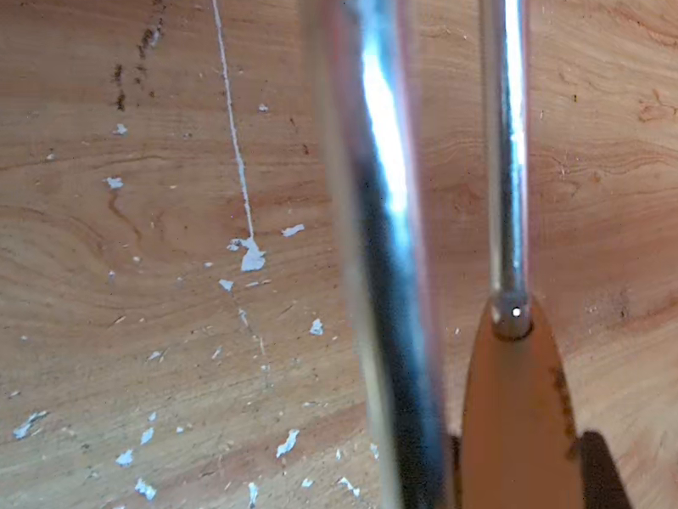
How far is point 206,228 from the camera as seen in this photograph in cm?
25.8

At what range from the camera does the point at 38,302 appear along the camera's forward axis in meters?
0.232

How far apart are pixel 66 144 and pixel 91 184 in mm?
15

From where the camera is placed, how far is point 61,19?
0.748ft

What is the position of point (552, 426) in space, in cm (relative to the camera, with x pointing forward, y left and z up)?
(7.9, -2.9, -2.2)

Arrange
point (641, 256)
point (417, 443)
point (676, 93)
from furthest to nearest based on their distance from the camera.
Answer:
point (676, 93)
point (641, 256)
point (417, 443)

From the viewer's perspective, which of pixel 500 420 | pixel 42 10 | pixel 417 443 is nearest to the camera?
pixel 417 443

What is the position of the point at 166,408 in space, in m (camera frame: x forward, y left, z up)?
(0.255, 0.058, -0.050)

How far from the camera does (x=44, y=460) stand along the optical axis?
0.237 meters

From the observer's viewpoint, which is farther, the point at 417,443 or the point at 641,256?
the point at 641,256

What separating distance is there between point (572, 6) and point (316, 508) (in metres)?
0.352

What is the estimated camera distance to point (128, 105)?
241 millimetres

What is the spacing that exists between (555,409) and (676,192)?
516mm

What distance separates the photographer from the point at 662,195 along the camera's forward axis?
1.574 ft

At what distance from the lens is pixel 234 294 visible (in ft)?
0.874

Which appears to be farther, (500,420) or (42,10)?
(42,10)

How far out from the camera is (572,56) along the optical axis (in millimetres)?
398

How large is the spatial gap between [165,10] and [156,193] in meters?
0.067

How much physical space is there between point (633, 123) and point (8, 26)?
16.86 inches

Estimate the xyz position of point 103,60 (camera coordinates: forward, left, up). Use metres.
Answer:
(0.236, 0.082, 0.068)

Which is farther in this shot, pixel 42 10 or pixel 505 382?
pixel 42 10

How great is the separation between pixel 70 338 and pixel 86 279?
0.018m

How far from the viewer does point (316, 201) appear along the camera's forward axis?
285 millimetres
